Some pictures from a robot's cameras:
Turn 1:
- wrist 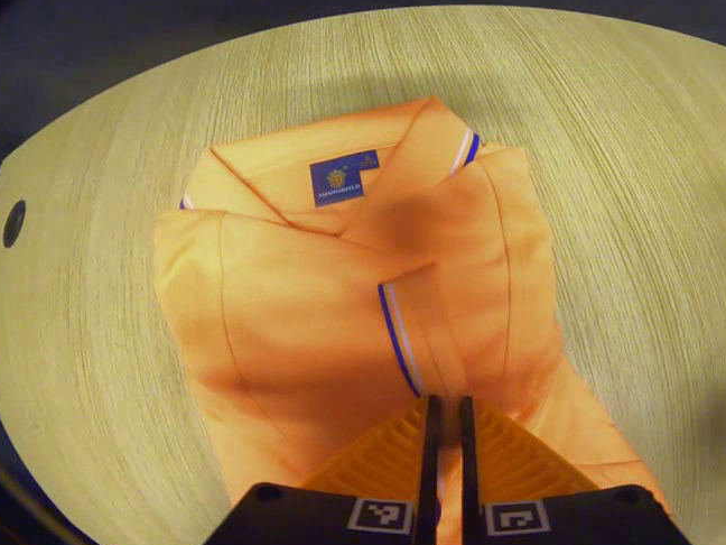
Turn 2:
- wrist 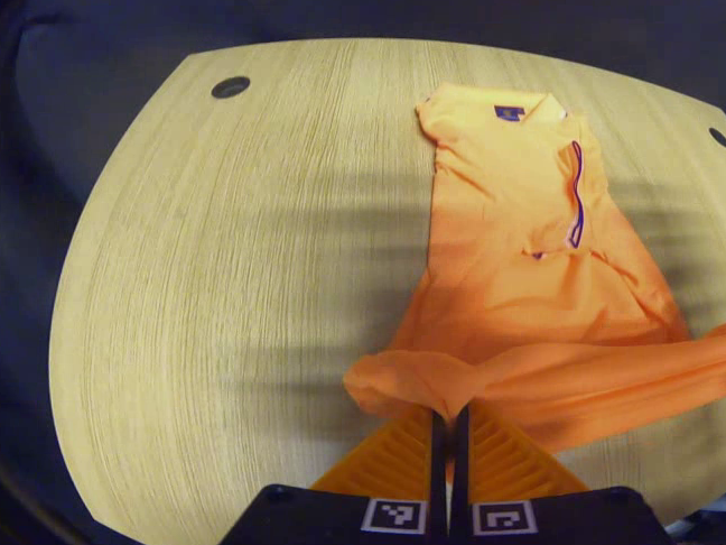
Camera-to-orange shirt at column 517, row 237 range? ~0.299 m.
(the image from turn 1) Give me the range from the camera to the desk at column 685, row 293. ~0.152 m.
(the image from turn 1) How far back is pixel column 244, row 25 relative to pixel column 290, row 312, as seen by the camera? ~0.079 m.
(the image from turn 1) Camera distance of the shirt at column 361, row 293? ~0.172 m.
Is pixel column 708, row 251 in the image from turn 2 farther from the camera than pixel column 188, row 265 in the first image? Yes.
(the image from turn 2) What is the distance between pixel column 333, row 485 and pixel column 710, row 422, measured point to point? ~0.370 m.
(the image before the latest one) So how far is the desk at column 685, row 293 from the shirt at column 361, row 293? ~0.194 m.
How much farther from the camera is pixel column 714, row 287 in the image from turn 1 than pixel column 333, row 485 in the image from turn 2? 0.058 m.
